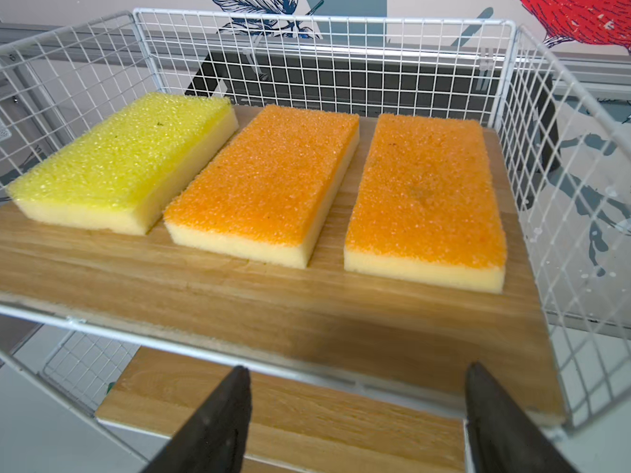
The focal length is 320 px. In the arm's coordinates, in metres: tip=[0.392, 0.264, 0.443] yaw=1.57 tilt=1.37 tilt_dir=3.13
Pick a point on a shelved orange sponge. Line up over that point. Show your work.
Shelved orange sponge: at (426, 229)
Going straight down, the gripper lands at: (353, 408)
Gap right in the image ≈ 0.032 m
Gap up in the image ≈ 0.059 m
Image right, in the arm's axes = (cos(yaw), sin(yaw)) = (cos(1.57), sin(1.57)) = (0.001, 1.000)
Image up, in the arm's axes = (-sin(yaw), cos(yaw)) = (-1.000, 0.001)
Move = gap right × image right + gap up × image up = 0.032 × (0.001, 1.000) + 0.059 × (-1.000, 0.001) = (-0.059, 0.032) m
Goal = tip + move = (0.392, 0.264) + (-0.059, 0.032) = (0.333, 0.296) m
Distance to move = √((-0.059)² + 0.032²) = 0.067 m
Lined up to begin with (within 0.02 m)? 0.067 ≥ 0.02, so no
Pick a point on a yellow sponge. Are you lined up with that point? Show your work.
Yellow sponge: at (112, 178)
Going straight down, the gripper lands at: (353, 408)
Gap right in the image ≈ -0.126 m
Gap up in the image ≈ 0.096 m
Image right, in the arm's axes = (cos(yaw), sin(yaw)) = (cos(1.57), sin(1.57)) = (0.001, 1.000)
Image up, in the arm's axes = (-sin(yaw), cos(yaw)) = (-1.000, 0.001)
Move = gap right × image right + gap up × image up = -0.126 × (0.001, 1.000) + 0.096 × (-1.000, 0.001) = (-0.096, -0.126) m
Goal = tip + move = (0.392, 0.264) + (-0.096, -0.126) = (0.296, 0.138) m
Distance to move = √((-0.096)² + (-0.126)²) = 0.158 m
Lined up (within 0.02 m)? 0.158 ≥ 0.02, so no
